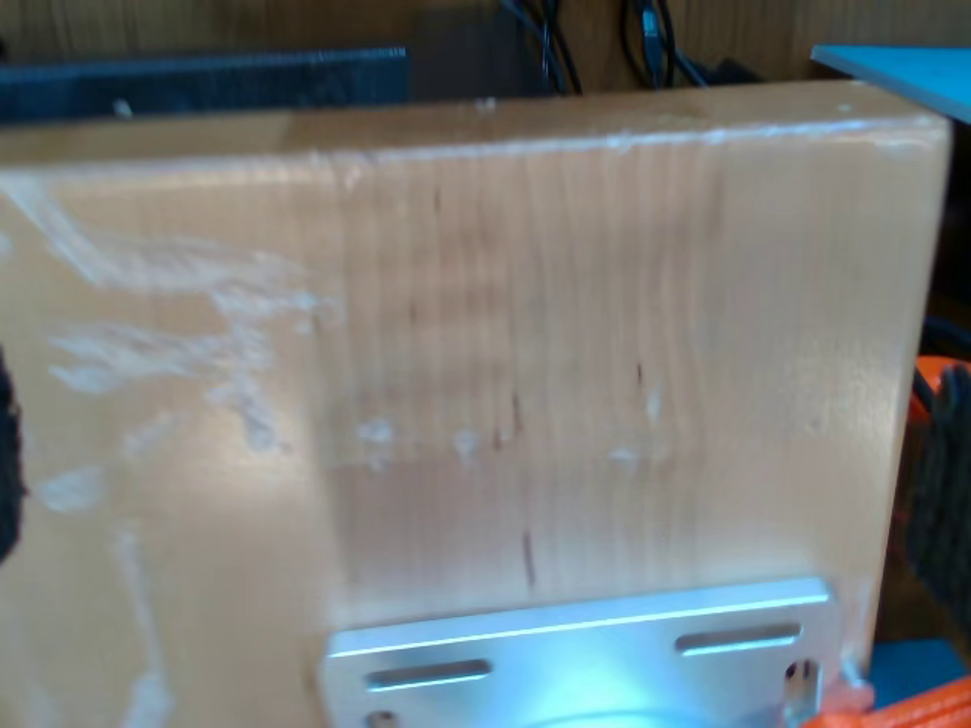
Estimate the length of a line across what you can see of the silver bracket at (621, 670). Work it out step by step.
Real size ≈ 12.6 cm
Opposite edges: (325, 703), (835, 647)
Size in pixels = √((835 − 325)² + (703 − 647)²) = 513 px
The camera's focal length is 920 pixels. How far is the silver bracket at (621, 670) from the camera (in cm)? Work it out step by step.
Depth = focal length × real size / size in pixels = 920 × 12.6 / 513 = 22.6 cm
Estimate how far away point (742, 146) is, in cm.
17.7
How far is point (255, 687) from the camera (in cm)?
23.0
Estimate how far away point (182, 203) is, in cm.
17.6
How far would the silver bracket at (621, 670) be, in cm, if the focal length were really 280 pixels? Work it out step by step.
Depth = focal length × real size / size in pixels = 280 × 12.6 / 513 = 6.9 cm
